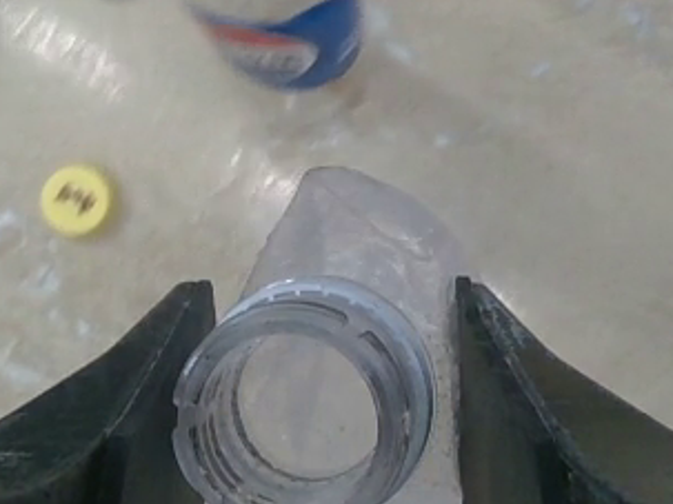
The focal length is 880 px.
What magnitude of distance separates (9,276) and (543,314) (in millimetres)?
223

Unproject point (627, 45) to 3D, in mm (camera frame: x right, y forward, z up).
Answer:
(126, 370, 89)

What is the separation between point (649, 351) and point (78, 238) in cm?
24.3

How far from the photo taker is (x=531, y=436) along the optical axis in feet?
0.275

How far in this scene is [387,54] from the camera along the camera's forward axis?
371 mm

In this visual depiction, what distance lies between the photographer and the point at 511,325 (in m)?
0.128

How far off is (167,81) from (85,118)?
38 mm

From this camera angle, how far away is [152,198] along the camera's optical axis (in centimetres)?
36.8

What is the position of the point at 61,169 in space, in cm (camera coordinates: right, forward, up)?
(-11.4, 36.1, 3.4)

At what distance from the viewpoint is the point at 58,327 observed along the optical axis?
366 mm

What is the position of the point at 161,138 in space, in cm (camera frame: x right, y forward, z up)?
(-7.4, 37.0, 4.8)

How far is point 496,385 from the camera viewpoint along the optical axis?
0.351ft

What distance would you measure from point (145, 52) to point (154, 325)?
0.271 m

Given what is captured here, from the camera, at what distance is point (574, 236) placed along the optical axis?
0.366 metres

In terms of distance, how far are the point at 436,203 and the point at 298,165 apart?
6.0 cm

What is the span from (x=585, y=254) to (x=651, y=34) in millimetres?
100

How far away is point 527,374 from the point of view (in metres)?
0.107

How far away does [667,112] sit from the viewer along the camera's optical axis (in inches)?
14.51
